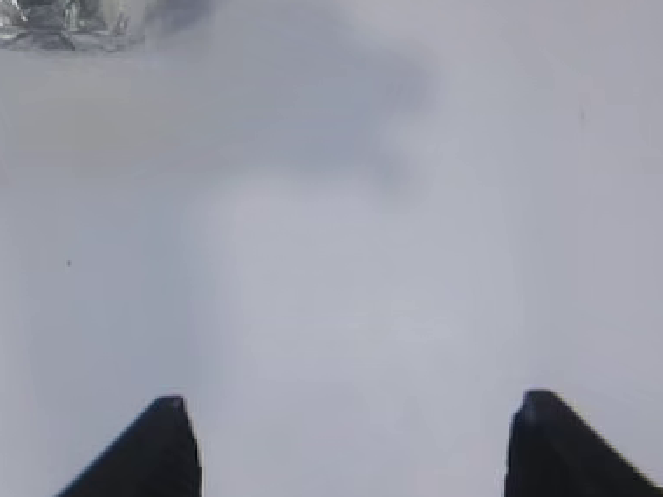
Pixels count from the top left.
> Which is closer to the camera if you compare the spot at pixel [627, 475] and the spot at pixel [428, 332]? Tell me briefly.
The spot at pixel [627, 475], I think.
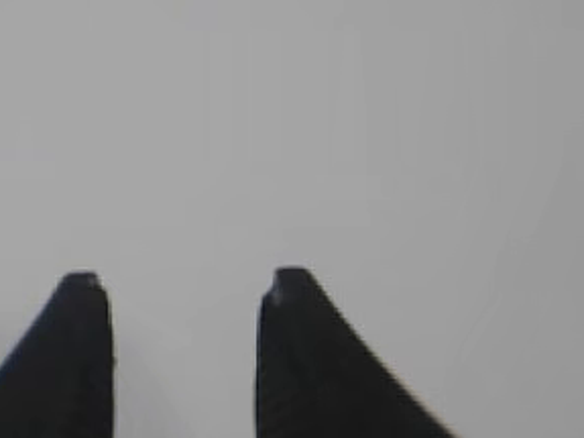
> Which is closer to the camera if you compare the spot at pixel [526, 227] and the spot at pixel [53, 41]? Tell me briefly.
The spot at pixel [526, 227], I think.
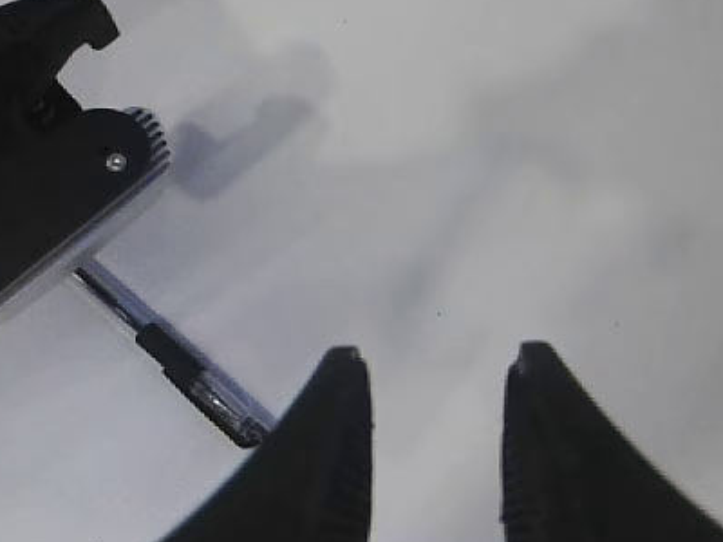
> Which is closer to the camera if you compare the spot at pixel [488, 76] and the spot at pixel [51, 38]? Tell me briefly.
The spot at pixel [51, 38], I think.
